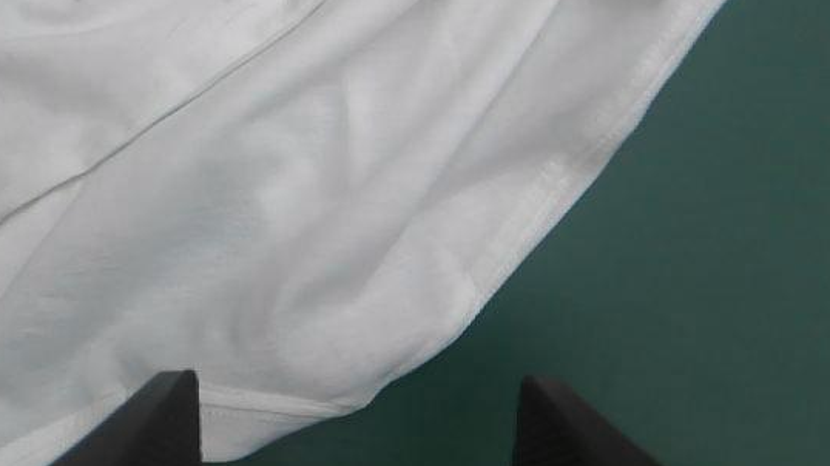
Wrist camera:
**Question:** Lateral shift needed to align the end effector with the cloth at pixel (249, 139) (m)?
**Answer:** 0.037 meters to the left

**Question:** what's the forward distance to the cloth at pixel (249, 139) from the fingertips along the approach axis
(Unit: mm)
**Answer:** about 158 millimeters

